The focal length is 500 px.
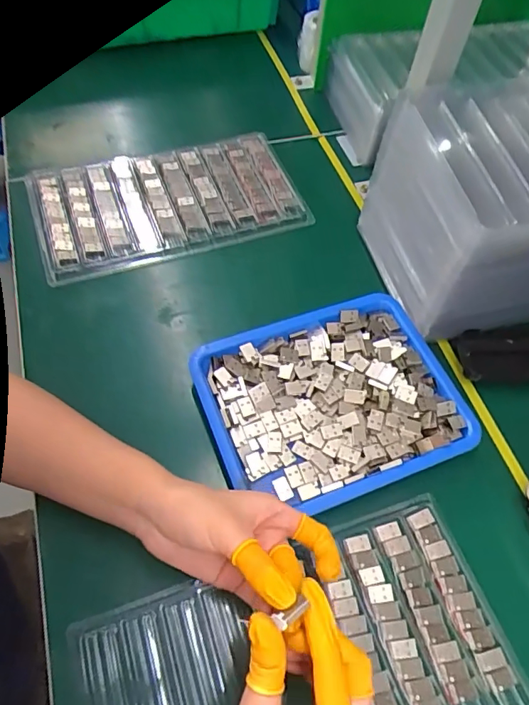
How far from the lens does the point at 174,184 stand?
603 mm

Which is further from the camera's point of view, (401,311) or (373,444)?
(401,311)

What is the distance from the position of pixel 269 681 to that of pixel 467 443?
9.99 inches

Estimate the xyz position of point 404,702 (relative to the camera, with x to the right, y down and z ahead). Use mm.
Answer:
(96, 239, 341)

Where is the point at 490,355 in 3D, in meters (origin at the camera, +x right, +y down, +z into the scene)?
(0.225, 0.003, 0.496)

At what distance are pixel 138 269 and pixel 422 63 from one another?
35.0cm

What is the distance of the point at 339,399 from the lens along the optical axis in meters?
0.45

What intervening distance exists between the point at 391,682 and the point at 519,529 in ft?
0.55

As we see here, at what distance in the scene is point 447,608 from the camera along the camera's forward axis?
14.66 inches

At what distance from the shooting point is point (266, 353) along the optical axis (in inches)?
18.33

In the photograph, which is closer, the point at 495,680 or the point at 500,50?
the point at 495,680

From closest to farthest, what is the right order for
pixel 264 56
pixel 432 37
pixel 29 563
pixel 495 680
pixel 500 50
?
pixel 495 680
pixel 432 37
pixel 29 563
pixel 500 50
pixel 264 56

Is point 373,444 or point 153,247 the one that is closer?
point 373,444

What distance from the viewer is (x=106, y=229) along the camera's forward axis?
557 mm

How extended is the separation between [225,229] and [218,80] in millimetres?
353

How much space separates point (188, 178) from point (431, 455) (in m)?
0.42

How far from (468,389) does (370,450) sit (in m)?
0.13

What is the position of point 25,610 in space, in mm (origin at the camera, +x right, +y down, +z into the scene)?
(-235, 254, 491)

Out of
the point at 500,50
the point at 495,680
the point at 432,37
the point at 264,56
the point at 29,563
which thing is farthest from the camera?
the point at 264,56

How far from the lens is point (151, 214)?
575 mm

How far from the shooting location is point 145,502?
1.083 feet

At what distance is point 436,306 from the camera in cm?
45.0

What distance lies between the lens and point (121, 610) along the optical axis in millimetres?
360
